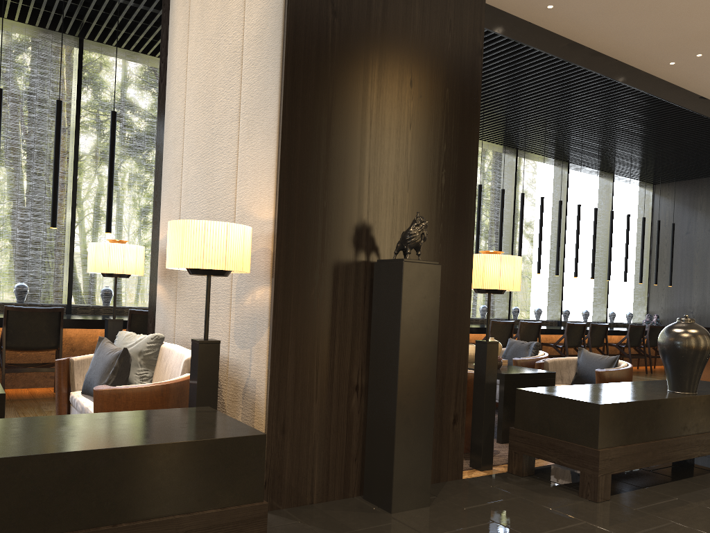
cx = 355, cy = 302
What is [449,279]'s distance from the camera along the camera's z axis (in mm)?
3453

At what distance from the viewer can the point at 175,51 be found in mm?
4358

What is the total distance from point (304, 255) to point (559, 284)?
33.7 ft

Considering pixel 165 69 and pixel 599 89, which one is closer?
pixel 165 69

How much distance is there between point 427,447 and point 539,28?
5702 millimetres

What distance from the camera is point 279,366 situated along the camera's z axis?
2.88 meters

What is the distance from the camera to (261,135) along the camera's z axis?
309 centimetres

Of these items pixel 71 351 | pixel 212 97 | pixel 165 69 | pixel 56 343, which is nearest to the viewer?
pixel 212 97

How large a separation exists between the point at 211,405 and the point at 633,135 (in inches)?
380

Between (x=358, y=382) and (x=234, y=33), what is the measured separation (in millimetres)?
2067

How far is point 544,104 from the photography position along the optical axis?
878 cm

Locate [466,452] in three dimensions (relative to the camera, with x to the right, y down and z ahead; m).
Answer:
(0.76, 1.02, 4.18)

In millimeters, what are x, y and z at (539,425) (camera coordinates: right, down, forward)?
(1072, 712, 3560)

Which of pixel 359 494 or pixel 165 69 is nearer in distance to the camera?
pixel 359 494

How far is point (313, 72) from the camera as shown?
293cm

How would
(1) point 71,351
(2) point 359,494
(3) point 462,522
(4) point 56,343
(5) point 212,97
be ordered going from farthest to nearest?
(1) point 71,351
(4) point 56,343
(5) point 212,97
(2) point 359,494
(3) point 462,522

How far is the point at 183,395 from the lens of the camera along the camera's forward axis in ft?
9.89

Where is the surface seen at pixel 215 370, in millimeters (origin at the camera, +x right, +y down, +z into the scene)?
(-632, 309, 2792)

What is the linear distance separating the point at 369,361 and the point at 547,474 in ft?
4.81

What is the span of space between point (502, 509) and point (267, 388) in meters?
1.31

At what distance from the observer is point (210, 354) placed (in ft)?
9.11

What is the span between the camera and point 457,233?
347 cm

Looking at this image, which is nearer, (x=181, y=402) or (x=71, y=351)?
(x=181, y=402)
